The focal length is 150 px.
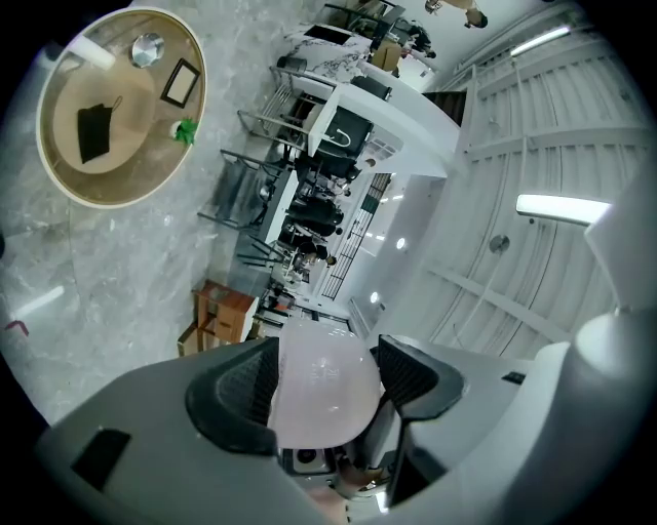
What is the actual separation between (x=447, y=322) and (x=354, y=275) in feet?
21.16

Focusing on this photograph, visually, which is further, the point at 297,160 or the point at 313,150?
the point at 297,160

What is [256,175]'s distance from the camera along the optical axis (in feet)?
4.20

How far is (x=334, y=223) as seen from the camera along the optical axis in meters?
1.94

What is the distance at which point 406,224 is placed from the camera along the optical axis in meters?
6.79

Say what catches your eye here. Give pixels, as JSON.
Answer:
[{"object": "dark pouch", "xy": [97, 131]}]

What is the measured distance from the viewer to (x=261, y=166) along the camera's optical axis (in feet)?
4.16

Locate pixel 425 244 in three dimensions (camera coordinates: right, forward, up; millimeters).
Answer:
(1409, 2047, 276)

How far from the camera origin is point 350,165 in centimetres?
196.2

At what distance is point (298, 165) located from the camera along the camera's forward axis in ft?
5.99

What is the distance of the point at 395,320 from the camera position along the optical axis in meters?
2.22

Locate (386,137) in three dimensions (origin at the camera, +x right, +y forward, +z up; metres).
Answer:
(1.209, 2.625, 2.634)

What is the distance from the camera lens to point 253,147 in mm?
1470

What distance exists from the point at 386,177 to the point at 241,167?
7.74 meters

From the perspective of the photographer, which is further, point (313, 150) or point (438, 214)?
point (438, 214)

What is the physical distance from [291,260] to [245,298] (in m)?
1.06

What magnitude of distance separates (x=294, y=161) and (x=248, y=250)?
151.6 centimetres
